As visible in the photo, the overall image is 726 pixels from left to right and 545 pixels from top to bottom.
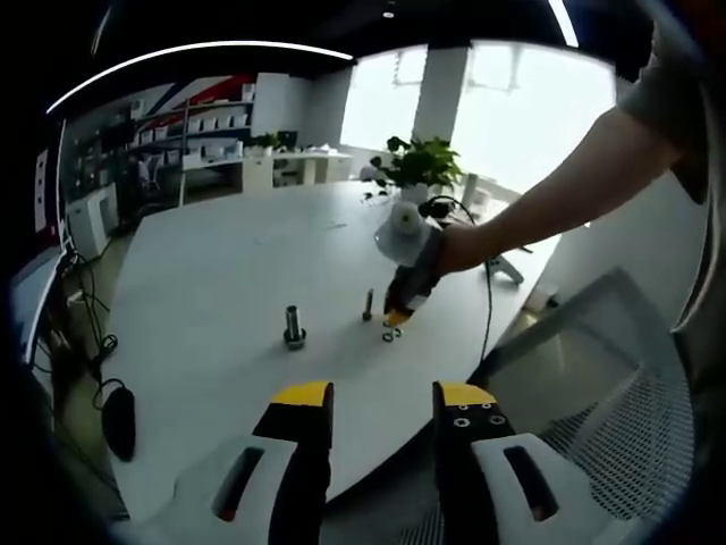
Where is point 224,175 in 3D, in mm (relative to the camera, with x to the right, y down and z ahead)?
(-3190, -2097, 3864)

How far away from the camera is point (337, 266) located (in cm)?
54.5

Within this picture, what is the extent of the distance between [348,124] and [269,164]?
6.394ft

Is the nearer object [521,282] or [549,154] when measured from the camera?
[521,282]

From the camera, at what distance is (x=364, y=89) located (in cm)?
316.2

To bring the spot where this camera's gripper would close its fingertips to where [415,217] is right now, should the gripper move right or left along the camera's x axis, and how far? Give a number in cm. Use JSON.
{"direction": "right", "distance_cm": 4.6}

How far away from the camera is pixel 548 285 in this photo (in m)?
2.088

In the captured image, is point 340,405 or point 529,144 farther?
point 529,144

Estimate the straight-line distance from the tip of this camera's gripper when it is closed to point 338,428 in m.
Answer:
0.180

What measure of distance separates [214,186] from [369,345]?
5.119 meters

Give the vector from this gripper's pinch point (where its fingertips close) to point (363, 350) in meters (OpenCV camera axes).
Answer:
(-0.021, 0.060, 0.228)

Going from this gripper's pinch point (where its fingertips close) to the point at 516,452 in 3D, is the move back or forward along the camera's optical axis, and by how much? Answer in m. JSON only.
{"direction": "back", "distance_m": 0.072}

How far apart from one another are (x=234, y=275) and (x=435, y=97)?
3058mm

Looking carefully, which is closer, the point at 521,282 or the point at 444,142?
the point at 521,282

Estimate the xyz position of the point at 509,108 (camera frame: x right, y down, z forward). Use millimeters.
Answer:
(1408, -1817, 1821)

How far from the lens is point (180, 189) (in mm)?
2013

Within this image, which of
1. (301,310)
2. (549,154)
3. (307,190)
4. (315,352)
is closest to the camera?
(315,352)

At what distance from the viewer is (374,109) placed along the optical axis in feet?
10.445

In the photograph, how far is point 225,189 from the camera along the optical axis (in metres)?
3.614

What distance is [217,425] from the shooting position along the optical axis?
7.86 inches

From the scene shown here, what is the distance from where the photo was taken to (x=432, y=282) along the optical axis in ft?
1.086

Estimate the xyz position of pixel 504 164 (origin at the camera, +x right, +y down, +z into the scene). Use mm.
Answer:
(1359, -1230, 2144)

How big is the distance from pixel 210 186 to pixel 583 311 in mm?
5432

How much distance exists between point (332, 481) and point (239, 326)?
275mm

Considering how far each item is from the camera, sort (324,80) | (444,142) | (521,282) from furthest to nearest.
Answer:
(324,80)
(444,142)
(521,282)

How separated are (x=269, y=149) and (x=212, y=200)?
7.955ft

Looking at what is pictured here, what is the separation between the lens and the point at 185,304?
346 millimetres
